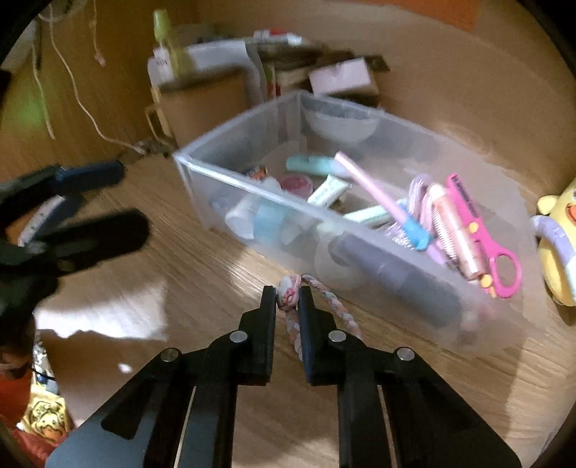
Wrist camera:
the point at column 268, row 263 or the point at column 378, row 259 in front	the point at column 378, row 259
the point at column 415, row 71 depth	18.9 centimetres
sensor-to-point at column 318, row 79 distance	21.4 centimetres
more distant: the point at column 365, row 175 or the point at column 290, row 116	the point at column 290, row 116
